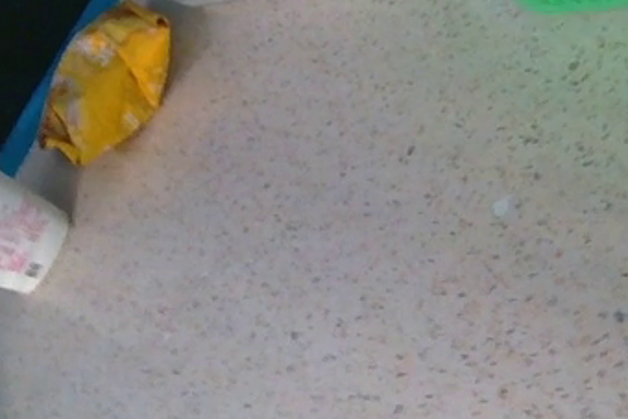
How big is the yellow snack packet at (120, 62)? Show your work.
True span ≈ 11.1 cm
Endpoints: (71, 160), (147, 10)
Span in pixels = √((147 - 71)² + (160 - 10)²) = 168 px
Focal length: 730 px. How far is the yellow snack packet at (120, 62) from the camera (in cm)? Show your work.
Depth = focal length × true span / span in pixels = 730 × 11.1 / 168 = 48.2 cm
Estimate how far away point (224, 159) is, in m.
0.43
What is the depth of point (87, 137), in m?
0.47
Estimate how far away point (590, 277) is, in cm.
27.1
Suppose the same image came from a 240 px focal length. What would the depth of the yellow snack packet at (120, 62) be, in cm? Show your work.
Depth = focal length × true span / span in pixels = 240 × 11.1 / 168 = 15.9 cm
